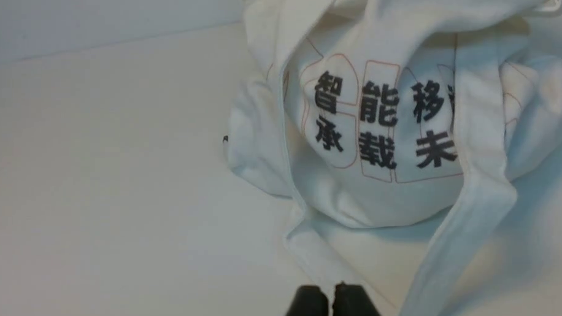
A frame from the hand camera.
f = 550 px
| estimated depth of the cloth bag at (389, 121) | 0.243 m |
